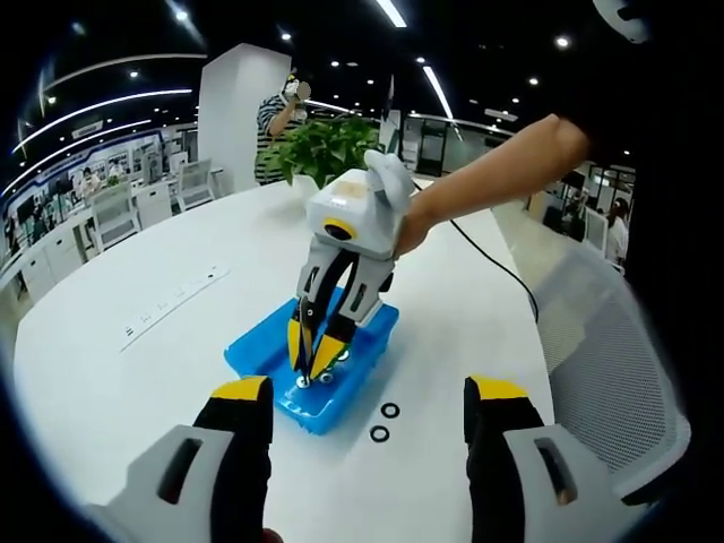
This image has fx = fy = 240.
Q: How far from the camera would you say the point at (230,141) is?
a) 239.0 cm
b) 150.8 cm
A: a) 239.0 cm
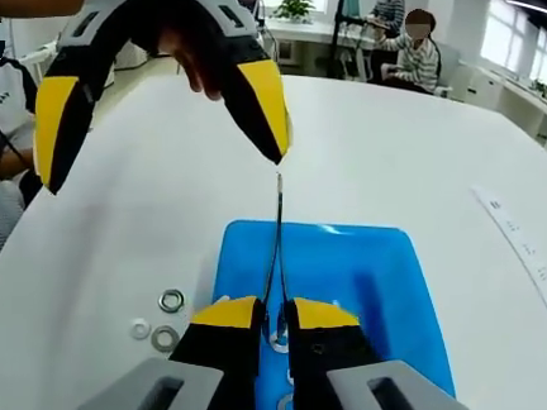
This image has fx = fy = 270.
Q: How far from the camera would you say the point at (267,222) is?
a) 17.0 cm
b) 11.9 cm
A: a) 17.0 cm
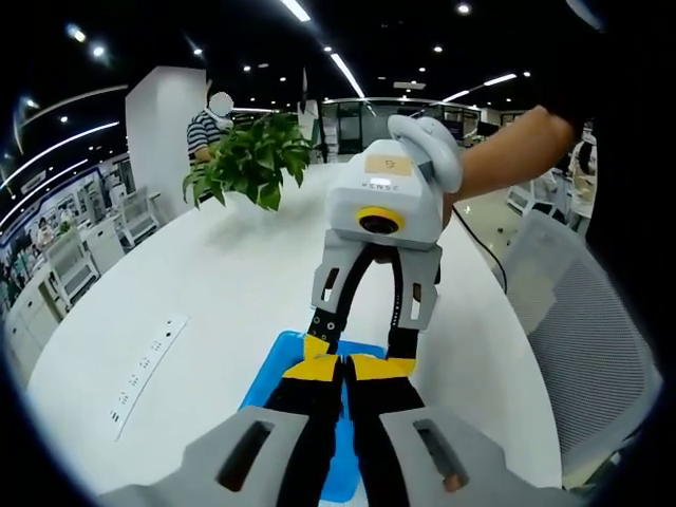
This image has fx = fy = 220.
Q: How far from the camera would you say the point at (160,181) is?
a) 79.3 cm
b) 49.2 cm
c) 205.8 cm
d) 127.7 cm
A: c) 205.8 cm
